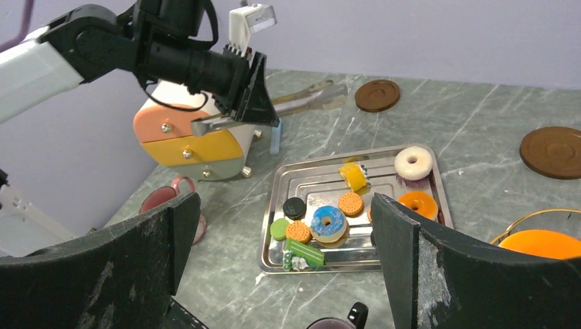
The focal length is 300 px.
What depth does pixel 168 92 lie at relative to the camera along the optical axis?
1.922 ft

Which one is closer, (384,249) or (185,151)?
(384,249)

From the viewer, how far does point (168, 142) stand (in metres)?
0.626

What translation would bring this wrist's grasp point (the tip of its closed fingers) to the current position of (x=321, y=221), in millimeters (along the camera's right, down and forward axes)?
(54, 89, 405)

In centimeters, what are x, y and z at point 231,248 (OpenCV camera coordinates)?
(-13.4, 17.6, 61.4)

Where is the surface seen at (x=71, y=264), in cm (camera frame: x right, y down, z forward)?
(-5.0, 2.2, 6.5)

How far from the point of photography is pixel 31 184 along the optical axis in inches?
25.90

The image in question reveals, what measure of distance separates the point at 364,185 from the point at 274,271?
238mm

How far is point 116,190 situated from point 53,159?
0.560 feet

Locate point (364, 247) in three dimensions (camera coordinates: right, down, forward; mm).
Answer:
(121, 149, 521)

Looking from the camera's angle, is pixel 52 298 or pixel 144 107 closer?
pixel 52 298

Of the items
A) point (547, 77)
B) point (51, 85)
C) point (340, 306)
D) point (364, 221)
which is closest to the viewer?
point (51, 85)

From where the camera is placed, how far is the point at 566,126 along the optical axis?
53.6 cm

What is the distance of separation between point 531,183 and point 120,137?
0.922m

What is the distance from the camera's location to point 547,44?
0.553 m

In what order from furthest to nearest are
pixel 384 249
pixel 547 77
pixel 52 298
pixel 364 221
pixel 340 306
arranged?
pixel 547 77 > pixel 364 221 > pixel 340 306 > pixel 384 249 > pixel 52 298

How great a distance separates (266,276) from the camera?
550 millimetres

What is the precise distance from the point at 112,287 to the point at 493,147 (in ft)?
2.110

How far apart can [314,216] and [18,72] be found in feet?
1.489

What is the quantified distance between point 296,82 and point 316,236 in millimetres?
527

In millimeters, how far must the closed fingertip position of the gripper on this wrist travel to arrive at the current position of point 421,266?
75

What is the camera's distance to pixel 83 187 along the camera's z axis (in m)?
0.747

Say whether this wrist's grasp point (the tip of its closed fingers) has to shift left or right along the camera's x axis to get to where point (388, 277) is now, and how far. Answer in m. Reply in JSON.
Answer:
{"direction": "right", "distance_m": 0.044}

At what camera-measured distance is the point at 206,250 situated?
2.073 feet

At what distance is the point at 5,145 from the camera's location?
611mm

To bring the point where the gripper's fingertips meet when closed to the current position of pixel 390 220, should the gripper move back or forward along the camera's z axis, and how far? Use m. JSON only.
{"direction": "back", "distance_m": 0.033}

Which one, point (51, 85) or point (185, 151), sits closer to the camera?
point (51, 85)
